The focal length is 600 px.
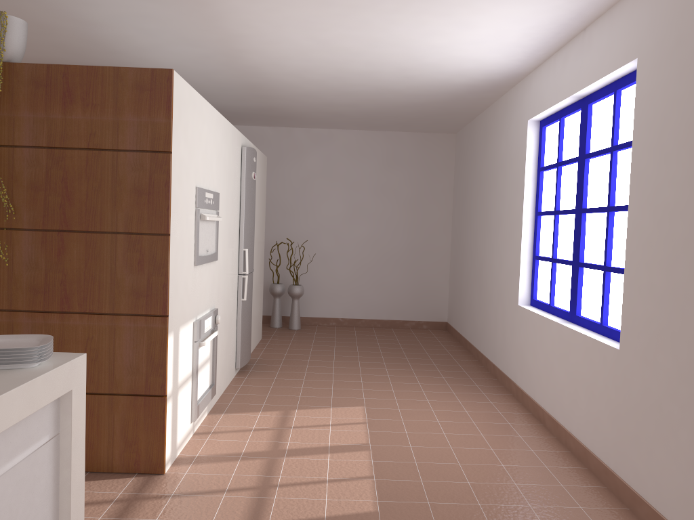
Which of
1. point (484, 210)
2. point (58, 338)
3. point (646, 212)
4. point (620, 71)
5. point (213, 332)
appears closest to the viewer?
point (646, 212)

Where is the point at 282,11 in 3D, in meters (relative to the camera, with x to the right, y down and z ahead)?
(-0.37, -1.43, 3.46)

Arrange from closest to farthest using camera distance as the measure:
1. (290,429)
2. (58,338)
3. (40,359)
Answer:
(40,359) → (58,338) → (290,429)

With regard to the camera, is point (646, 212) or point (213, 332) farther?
point (213, 332)

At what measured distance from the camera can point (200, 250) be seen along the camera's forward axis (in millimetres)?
3559

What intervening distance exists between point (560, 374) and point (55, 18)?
12.6 ft

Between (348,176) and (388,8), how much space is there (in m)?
4.28

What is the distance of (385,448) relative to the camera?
3.47 meters

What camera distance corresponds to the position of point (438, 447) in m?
3.51

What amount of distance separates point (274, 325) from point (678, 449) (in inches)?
213

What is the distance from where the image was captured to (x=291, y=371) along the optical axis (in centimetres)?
522

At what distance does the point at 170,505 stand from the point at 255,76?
11.6ft

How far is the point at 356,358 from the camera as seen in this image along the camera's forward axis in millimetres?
5827

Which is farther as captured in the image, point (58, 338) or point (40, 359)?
point (58, 338)

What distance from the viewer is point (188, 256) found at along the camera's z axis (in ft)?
10.9

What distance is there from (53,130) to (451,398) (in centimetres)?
323

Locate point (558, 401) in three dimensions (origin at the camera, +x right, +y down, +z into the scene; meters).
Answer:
(1.33, 0.89, 3.78)

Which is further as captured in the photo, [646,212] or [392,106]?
[392,106]

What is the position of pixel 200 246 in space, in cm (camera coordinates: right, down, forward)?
(-87, -8, 355)

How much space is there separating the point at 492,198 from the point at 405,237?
7.02 ft

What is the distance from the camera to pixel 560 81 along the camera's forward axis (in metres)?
3.96

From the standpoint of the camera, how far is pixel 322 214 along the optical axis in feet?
25.1

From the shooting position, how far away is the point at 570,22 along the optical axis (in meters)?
3.47
